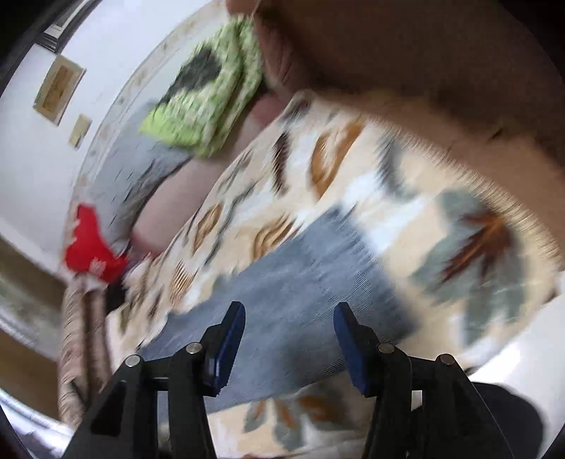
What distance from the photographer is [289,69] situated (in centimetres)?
50.1

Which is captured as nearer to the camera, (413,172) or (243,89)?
(413,172)

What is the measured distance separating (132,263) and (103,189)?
368 millimetres

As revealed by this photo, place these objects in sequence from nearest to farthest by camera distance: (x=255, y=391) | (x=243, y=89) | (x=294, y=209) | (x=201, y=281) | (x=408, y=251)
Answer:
(x=408, y=251) → (x=255, y=391) → (x=294, y=209) → (x=201, y=281) → (x=243, y=89)

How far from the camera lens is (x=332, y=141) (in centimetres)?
33.0

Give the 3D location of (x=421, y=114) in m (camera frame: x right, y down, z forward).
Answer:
(0.195, -0.193, 0.223)

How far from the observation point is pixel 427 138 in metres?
0.204

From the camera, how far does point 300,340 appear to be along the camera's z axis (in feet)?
0.696

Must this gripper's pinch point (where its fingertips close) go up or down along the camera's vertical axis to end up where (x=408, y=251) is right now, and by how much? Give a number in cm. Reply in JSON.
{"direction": "up", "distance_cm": 3.4}

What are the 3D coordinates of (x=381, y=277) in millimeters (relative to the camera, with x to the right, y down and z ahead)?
(89, 27, 187)

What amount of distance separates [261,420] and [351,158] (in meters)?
0.368

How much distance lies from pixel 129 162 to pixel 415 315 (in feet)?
2.925

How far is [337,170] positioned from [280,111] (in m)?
0.454

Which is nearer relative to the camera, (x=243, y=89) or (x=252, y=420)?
(x=252, y=420)

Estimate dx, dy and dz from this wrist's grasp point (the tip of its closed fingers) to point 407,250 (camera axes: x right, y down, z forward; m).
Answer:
(0.112, -0.034, 0.051)

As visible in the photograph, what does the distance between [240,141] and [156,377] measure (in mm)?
689

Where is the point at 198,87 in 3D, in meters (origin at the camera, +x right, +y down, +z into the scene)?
(-0.249, -0.458, 0.455)

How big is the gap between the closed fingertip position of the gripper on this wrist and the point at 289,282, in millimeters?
126

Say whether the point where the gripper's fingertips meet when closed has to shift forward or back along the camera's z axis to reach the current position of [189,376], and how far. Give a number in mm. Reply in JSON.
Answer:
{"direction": "back", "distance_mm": 70}

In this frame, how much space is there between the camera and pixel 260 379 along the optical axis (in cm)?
22.0

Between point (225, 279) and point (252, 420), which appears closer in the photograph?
point (252, 420)

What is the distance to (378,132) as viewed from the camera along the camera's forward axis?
26.9cm

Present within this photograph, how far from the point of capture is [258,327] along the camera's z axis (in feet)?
0.847

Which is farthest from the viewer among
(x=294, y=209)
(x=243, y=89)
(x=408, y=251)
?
(x=243, y=89)

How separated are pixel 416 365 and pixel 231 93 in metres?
0.679

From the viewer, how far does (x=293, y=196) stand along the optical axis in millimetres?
347

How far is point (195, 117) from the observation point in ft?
1.602
